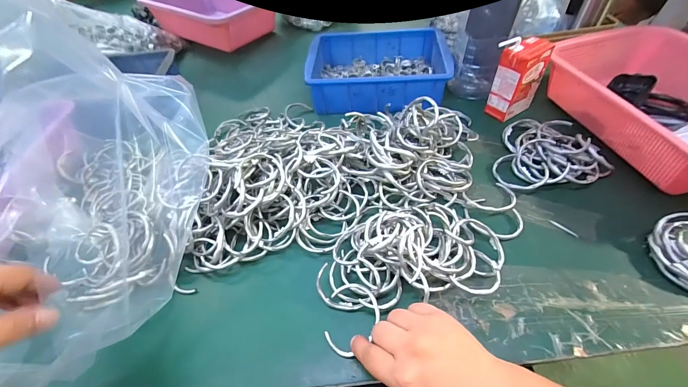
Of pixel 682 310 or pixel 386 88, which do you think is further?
pixel 386 88

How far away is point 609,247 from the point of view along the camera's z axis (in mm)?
337

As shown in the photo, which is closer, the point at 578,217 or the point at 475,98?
the point at 578,217

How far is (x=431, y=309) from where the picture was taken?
260 mm

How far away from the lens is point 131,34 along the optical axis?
625 mm

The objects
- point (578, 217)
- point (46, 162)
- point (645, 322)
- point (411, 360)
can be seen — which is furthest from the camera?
point (46, 162)

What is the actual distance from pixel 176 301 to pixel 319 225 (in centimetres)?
18.4

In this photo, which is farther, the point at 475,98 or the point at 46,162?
the point at 475,98

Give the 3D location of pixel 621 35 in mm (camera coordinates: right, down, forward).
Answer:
(440, -250, 476)

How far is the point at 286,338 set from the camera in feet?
1.03

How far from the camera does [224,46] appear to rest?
2.235ft

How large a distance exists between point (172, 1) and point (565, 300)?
100.9cm

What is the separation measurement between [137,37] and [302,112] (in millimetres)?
402

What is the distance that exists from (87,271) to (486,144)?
1.809 ft

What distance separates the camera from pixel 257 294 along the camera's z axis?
1.132 feet

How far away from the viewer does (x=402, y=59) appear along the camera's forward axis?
589mm

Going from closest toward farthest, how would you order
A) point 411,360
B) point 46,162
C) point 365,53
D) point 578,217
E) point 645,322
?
point 411,360, point 645,322, point 578,217, point 46,162, point 365,53

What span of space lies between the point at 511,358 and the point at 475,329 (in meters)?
0.04

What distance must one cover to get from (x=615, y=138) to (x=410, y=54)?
363 millimetres

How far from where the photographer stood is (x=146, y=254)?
35.3cm

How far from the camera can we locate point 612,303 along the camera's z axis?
305 millimetres

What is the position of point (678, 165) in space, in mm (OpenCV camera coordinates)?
(379, -31, 339)

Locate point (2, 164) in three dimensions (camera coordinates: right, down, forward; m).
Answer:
(-0.410, -0.034, 0.360)
